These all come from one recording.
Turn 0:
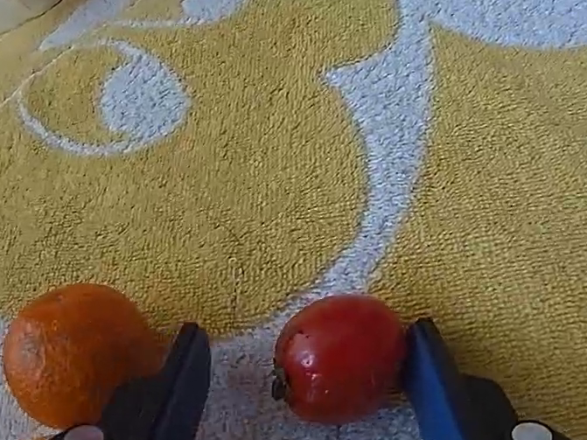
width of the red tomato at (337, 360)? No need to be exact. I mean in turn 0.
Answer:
28mm
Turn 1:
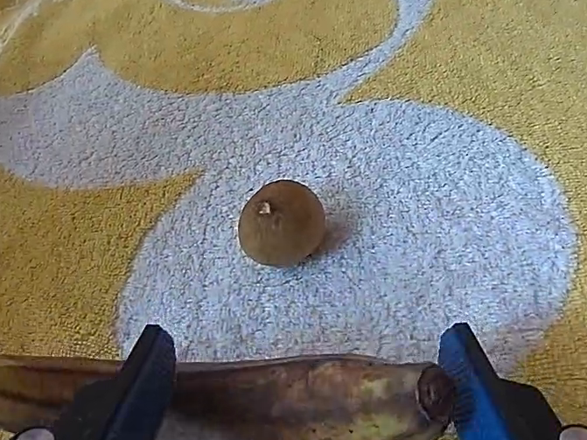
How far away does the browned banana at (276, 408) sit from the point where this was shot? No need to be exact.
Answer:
107mm
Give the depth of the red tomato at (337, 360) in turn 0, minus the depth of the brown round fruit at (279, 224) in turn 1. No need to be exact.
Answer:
-60mm
